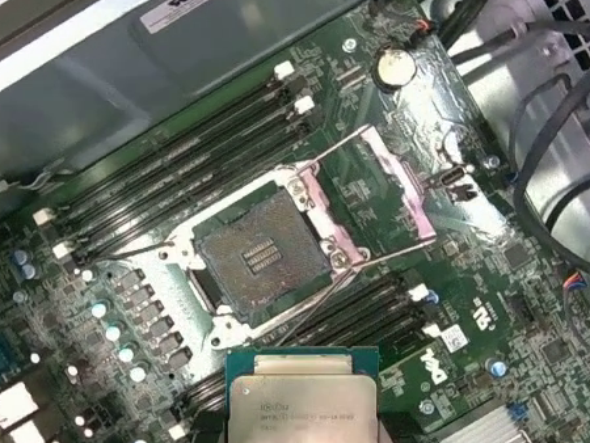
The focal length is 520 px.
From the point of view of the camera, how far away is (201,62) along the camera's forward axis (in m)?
0.239

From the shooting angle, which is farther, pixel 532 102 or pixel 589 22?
pixel 532 102

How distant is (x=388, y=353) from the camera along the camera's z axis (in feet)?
0.933

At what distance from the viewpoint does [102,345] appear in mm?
287

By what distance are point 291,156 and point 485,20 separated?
0.140 meters

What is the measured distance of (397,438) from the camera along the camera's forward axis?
12.7cm

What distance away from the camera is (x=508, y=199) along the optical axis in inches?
11.54

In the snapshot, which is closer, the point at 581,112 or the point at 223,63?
the point at 223,63

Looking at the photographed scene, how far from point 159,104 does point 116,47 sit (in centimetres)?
8.4

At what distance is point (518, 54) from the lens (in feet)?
1.000

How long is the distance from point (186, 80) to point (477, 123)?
158 mm

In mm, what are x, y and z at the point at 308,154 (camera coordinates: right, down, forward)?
(7, -37, 288)

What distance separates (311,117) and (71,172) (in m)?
0.136

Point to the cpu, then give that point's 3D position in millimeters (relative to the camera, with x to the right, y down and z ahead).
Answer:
(303, 437), at (2, 61, 144)

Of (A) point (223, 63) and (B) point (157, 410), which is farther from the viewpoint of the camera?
(B) point (157, 410)

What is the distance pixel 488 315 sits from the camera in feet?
0.966

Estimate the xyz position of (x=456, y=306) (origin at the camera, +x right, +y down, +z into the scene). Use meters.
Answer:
(0.091, 0.048, 0.294)

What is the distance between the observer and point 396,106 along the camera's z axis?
28.9 centimetres
